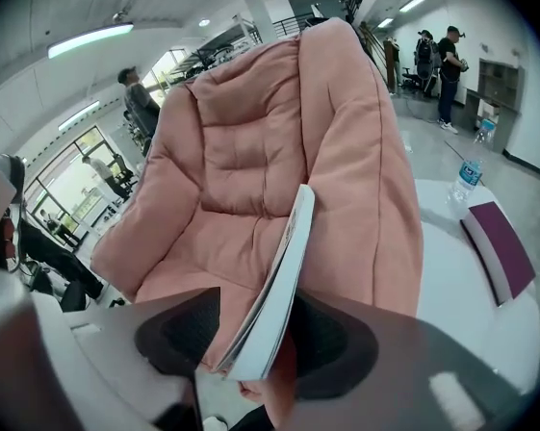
Prompt: I want to know how far the spot at pixel <130, 184> is from the camera.
Response: 292.8 cm.

Prompt: Answer this for the image: the spot at pixel <344, 225> closer to the camera than the spot at pixel <330, 149>?
Response: Yes.

Prompt: Tell me the distance between the spot at pixel <189, 103> and the spot at pixel <330, 149>.
Response: 50.3 cm.

Prompt: Camera distance of the spot at pixel <189, 103>?
Response: 38.6 cm.

Prompt: From this vantage point, how far off is the spot at pixel <227, 204>?
Response: 43.0 cm.

